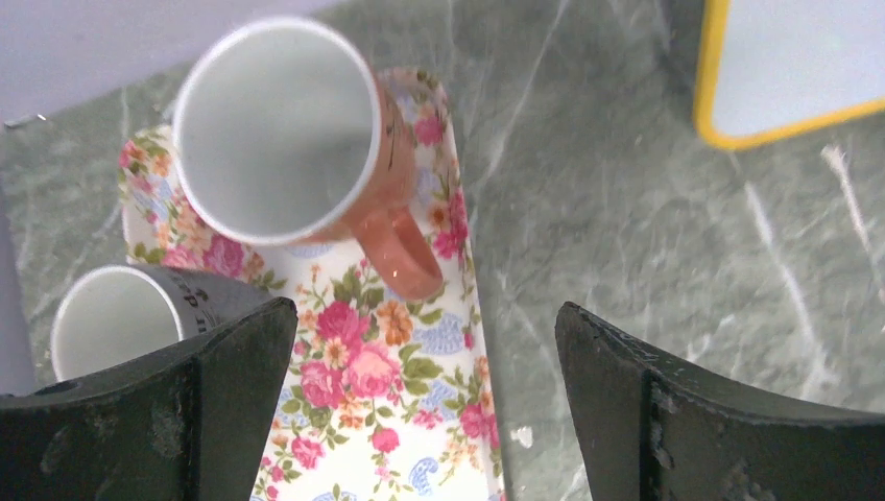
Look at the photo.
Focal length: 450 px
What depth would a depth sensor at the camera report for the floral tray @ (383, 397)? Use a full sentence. The range from the camera to the floral tray @ (383, 397) is 25.5 cm.
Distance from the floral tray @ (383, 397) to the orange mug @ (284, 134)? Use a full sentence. The orange mug @ (284, 134) and the floral tray @ (383, 397) are 15.0 cm apart.
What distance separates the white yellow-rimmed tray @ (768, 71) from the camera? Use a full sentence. By my estimate, the white yellow-rimmed tray @ (768, 71) is 17.4 cm from the camera.
